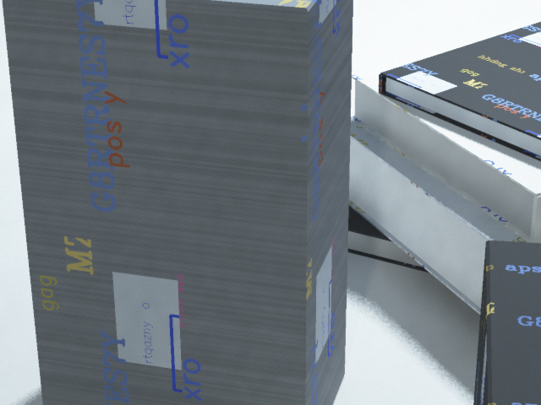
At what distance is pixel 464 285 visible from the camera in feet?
1.709

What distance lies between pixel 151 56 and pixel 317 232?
0.077m

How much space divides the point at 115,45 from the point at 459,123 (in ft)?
0.622

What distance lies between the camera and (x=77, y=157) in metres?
0.411

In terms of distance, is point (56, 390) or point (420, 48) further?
point (420, 48)

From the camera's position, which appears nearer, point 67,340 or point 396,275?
point 67,340

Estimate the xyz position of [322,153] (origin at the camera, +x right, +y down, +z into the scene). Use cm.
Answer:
(1.6, -1.5, 41.0)

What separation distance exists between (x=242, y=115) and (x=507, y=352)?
14.0cm

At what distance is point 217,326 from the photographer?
1.394 ft

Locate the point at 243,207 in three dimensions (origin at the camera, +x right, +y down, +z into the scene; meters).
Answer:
(-0.008, 0.001, 0.403)

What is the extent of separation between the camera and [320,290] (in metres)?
0.432

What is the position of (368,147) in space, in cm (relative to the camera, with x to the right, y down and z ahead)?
(4.2, -2.4, 56.8)

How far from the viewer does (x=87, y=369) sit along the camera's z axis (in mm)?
447

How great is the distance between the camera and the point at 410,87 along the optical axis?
0.554 m

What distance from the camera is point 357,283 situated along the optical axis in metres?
0.555

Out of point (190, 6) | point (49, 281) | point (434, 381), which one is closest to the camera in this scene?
point (190, 6)

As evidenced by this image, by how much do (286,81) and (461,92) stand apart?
17.8 centimetres

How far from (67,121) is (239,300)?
77mm

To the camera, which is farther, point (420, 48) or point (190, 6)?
point (420, 48)

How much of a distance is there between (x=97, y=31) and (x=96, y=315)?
0.324 ft

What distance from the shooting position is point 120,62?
392 millimetres

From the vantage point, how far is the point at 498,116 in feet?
1.707

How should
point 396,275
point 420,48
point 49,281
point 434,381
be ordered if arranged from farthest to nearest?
point 420,48, point 396,275, point 434,381, point 49,281
